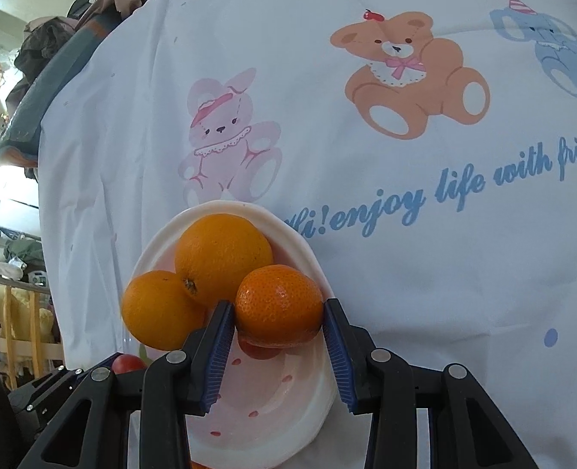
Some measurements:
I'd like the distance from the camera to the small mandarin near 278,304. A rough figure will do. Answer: 111 millimetres.
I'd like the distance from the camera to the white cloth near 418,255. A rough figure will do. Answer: 129 millimetres.
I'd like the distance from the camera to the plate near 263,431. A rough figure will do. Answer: 139 millimetres.
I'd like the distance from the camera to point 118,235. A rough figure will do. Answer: 251 millimetres.
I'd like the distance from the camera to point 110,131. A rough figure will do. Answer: 308 millimetres.
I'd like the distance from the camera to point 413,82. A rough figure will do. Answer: 146 millimetres.
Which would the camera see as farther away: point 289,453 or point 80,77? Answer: Point 80,77.
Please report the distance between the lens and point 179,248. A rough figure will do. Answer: 148 millimetres.
